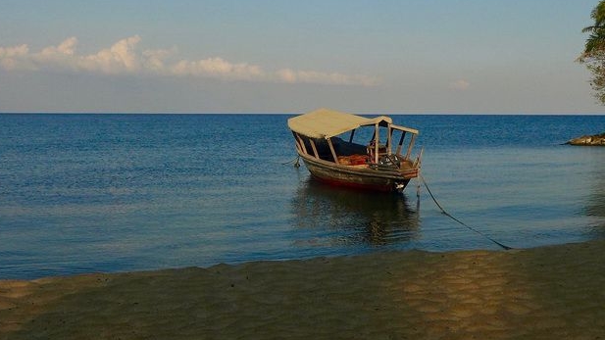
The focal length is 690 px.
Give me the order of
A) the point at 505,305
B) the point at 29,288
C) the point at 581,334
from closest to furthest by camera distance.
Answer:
1. the point at 581,334
2. the point at 505,305
3. the point at 29,288

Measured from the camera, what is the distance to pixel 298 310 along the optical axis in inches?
317

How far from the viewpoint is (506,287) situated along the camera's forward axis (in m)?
8.66

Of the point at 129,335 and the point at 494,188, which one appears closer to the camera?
the point at 129,335

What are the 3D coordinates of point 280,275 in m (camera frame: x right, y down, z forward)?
(-0.28, 1.46, 9.80)

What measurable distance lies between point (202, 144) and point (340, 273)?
197 feet

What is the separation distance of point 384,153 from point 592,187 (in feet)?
25.3

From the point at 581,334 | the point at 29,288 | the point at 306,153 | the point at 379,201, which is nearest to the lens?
the point at 581,334

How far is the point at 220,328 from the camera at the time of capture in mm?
7380

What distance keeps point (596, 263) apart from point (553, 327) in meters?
3.42

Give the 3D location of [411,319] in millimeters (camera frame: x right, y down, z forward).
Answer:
(1180, 1607, 7455)

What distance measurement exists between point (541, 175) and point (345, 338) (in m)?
25.1

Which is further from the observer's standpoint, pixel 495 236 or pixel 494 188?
pixel 494 188

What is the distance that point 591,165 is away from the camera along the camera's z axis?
113 feet

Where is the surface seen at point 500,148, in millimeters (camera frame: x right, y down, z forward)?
(15841, -1701, 53868)

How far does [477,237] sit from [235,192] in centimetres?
1325

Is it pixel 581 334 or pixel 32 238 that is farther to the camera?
pixel 32 238

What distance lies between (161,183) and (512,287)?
23875mm

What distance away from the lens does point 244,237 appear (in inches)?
667

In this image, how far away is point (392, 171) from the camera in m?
23.2

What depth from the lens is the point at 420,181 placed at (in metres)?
28.8

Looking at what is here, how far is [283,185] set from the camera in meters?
29.4

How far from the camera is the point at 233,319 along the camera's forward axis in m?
7.69
